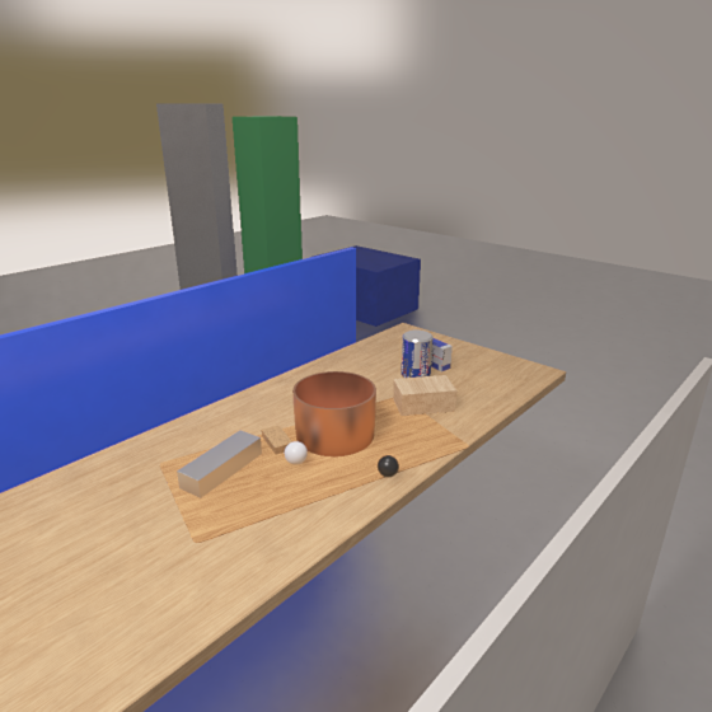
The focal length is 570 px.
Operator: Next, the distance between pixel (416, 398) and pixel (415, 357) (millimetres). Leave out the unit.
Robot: 167
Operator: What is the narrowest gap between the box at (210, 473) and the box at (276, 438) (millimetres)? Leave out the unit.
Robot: 22
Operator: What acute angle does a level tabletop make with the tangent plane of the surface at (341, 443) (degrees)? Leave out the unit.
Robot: 88
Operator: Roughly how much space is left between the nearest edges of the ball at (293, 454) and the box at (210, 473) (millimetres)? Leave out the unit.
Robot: 54
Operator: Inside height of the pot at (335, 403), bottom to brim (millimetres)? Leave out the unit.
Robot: 99
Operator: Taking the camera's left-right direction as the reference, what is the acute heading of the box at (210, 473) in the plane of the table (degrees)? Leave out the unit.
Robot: 58
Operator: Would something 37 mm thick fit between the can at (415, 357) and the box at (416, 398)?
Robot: Yes
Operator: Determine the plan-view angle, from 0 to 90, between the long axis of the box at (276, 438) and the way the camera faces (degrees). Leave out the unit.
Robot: 29
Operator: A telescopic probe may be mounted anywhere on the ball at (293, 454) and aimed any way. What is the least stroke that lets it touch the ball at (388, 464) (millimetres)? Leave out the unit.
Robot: 134
